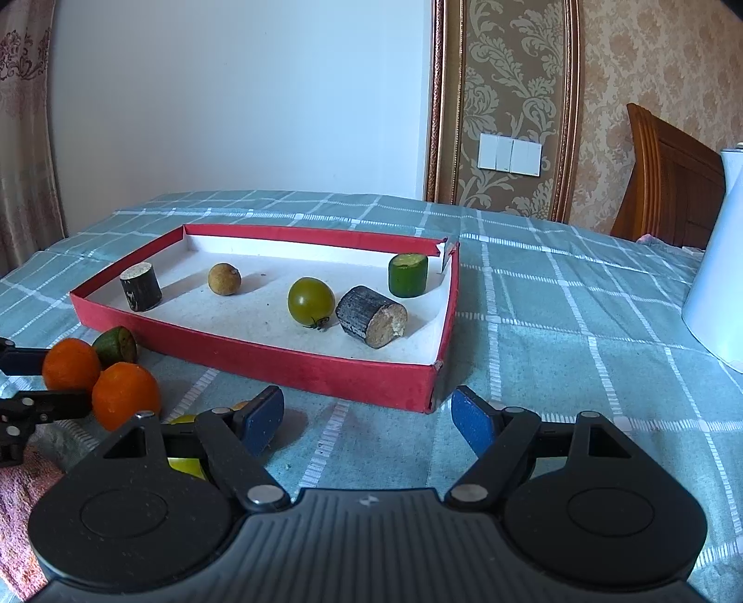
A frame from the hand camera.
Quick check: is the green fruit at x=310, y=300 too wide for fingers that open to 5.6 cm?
no
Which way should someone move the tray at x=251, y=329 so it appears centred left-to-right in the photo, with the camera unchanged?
right
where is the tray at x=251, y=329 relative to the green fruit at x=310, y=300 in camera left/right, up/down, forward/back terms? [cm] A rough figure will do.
5 cm left; 2 cm down; 1 cm forward
